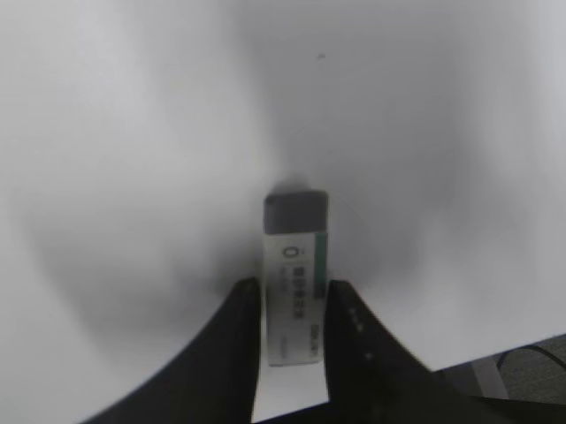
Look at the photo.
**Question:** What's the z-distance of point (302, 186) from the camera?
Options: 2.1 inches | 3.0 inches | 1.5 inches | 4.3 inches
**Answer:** 4.3 inches

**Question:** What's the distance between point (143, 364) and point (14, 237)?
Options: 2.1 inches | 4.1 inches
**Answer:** 2.1 inches

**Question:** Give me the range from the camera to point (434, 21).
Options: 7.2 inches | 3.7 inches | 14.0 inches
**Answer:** 3.7 inches

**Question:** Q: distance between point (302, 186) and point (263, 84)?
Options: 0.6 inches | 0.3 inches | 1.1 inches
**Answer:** 1.1 inches

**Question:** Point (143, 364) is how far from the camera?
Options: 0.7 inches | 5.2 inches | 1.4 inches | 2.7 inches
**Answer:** 5.2 inches

